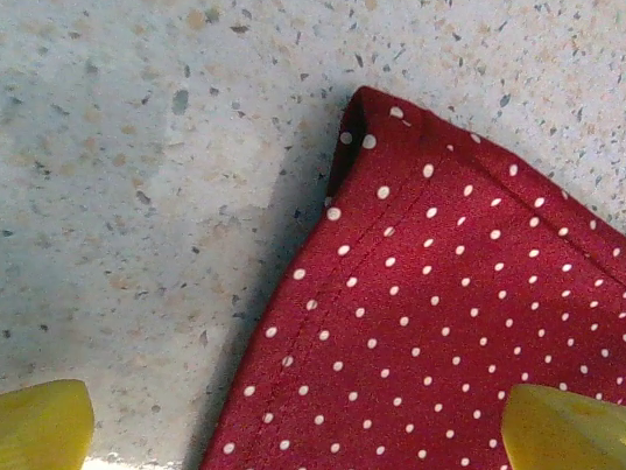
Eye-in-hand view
[request] Range to point (420,148)?
(A) 5.3 centimeters
(B) 10.9 centimeters
[reply] B
[request] Find out if point (244,186) is farther than 18 centimeters from the camera
(A) No
(B) Yes
[reply] A
[request] How far off is point (437,423) from point (258,446)?
(A) 6.3 centimeters
(B) 47.1 centimeters
(C) 24.1 centimeters
(D) 12.3 centimeters
[reply] A
[request] Camera-to-point (258,446) range?
(A) 22.5 centimeters
(B) 42.2 centimeters
(C) 12.0 centimeters
[reply] C
[request] Quick one: point (575,273) nearer the lens than point (340,401)?
(A) No
(B) Yes
[reply] A
